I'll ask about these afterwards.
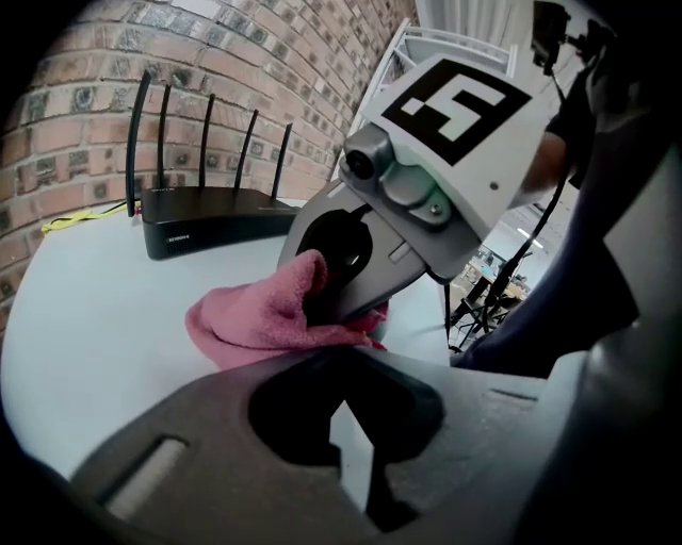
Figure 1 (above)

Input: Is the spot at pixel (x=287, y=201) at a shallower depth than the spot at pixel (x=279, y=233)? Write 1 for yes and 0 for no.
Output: 0
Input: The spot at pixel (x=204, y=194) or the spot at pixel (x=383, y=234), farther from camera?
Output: the spot at pixel (x=204, y=194)
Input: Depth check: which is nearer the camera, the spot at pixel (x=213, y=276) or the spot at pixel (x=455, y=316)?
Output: the spot at pixel (x=213, y=276)
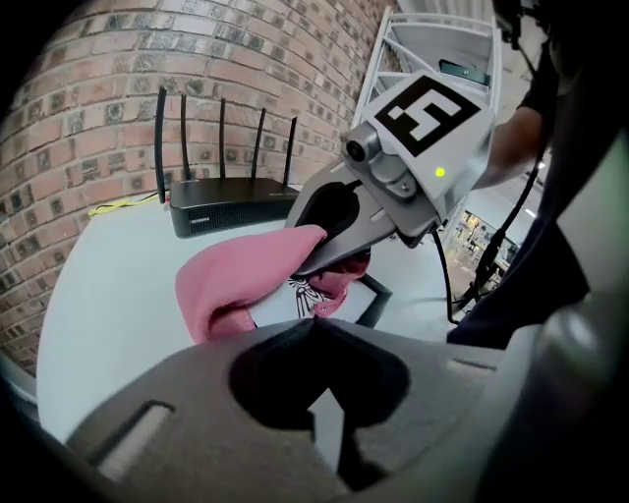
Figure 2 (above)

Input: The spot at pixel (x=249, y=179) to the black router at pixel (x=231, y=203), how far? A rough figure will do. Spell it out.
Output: one hundred eighty millimetres
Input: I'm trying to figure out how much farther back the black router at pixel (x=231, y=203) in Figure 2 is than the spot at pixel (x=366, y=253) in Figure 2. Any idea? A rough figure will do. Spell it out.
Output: fifty millimetres
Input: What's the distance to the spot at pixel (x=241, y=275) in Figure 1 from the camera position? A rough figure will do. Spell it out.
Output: one hundred sixty millimetres
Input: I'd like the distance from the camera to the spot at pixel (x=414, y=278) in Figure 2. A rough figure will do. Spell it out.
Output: two hundred twenty-three millimetres
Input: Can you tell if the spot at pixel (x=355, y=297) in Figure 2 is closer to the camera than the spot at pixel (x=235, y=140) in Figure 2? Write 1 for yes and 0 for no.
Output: 1
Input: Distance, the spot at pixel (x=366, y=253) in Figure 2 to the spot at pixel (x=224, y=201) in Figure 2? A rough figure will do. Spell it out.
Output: one hundred ninety-four millimetres
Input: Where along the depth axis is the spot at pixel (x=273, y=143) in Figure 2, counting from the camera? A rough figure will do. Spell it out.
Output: four hundred fifty-one millimetres
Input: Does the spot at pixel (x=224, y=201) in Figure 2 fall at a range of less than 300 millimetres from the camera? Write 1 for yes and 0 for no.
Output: 1
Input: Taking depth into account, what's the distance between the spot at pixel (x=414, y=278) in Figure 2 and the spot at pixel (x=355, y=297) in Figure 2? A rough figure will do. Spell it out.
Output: one hundred forty-six millimetres
